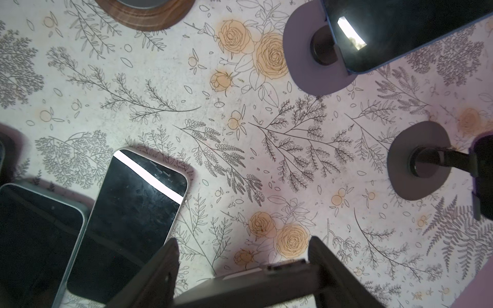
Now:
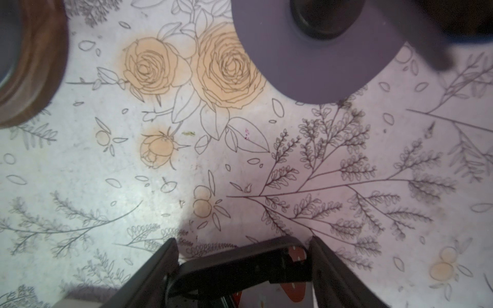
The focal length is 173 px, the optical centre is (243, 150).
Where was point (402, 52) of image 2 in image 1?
[350, 85]
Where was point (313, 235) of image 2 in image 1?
[284, 159]
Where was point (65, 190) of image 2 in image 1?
[156, 81]
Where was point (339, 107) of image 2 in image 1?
[316, 99]
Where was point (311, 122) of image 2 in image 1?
[302, 100]
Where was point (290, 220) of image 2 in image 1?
[276, 147]
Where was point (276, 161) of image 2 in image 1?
[279, 113]
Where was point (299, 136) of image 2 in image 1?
[294, 105]
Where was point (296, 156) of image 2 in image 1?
[289, 115]
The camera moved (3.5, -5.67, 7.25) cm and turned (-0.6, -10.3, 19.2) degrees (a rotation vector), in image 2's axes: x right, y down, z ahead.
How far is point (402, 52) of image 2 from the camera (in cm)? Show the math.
Same point in image 1: (350, 85)
Lens distortion: small, but non-square pixels can throw off triangulation
Estimated depth ≈ 8.4 cm
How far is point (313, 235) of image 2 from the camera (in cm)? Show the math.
Same point in image 1: (284, 159)
Lens distortion: small, but non-square pixels can throw off triangulation
Estimated depth ≈ 9.7 cm
